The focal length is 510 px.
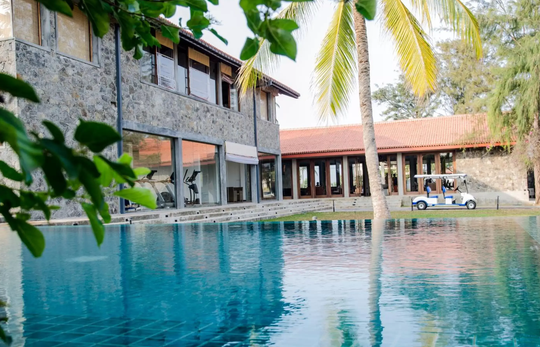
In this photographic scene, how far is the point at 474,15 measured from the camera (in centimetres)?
2020

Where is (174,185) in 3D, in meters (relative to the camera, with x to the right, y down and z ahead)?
(-2.75, 0.33, 14.68)

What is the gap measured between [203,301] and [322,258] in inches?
71.3

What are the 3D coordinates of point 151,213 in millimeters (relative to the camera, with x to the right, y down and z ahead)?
(-2864, 962, 12243)

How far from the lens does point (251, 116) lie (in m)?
20.0

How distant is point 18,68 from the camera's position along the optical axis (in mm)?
9631

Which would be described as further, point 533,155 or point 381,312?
point 533,155

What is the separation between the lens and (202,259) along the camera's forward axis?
471 centimetres

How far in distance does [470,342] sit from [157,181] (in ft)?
39.2

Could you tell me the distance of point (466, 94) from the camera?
31.0 m

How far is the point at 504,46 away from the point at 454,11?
10.5m

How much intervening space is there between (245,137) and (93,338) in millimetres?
17284

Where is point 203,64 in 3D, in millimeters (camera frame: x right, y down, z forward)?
(-2146, -3511, 16414)

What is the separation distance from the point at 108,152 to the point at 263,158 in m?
14.7

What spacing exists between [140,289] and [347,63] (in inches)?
366

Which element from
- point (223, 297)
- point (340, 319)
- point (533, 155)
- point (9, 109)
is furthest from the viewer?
point (533, 155)

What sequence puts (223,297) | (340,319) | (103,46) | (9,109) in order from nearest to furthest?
(340,319)
(223,297)
(9,109)
(103,46)

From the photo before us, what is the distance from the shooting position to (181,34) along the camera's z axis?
13.1m

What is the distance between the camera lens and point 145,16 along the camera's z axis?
4.17ft

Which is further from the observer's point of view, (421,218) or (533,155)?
(533,155)

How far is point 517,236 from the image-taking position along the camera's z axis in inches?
233

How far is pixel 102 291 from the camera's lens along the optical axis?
3360 mm

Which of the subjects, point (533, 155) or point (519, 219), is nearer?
point (519, 219)
